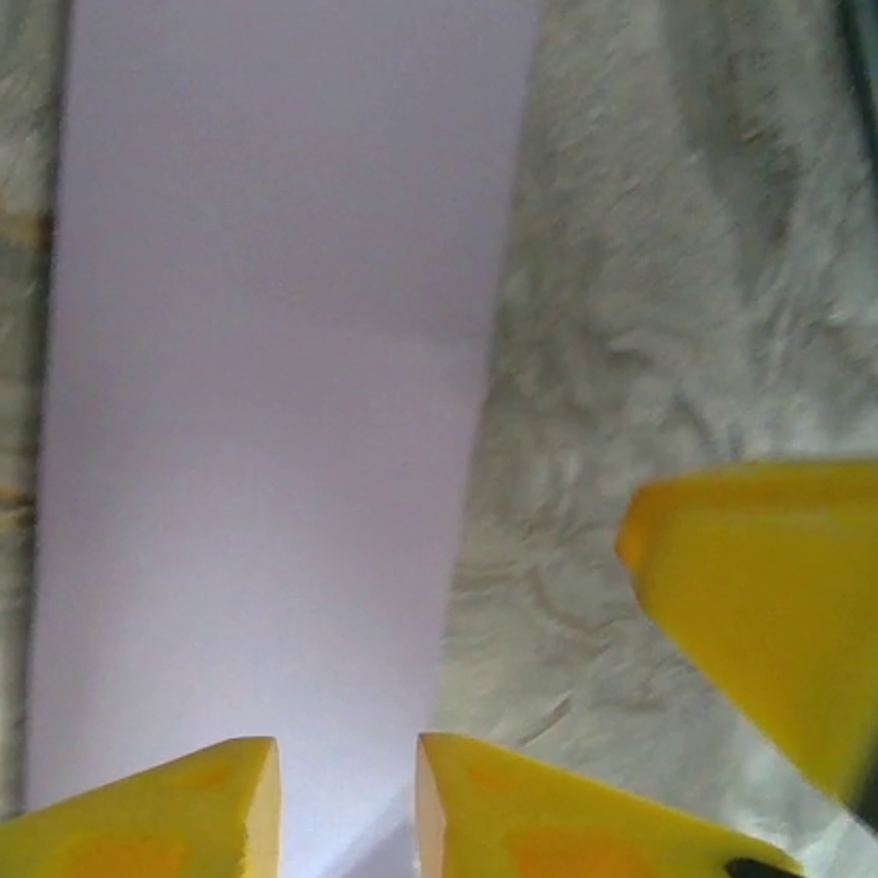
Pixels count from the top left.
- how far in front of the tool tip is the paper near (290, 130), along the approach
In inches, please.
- Ignoring sideways offset, the paper near (290, 130) is ahead of the fingertips along the approach axis by 3.1 in.
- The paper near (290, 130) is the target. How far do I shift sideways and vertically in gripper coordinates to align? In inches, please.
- In the gripper frame, pointing the fingers straight at the paper near (290, 130) calls for a shift of 0.4 in to the left and 2.5 in up.
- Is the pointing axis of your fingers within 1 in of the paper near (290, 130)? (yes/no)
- no
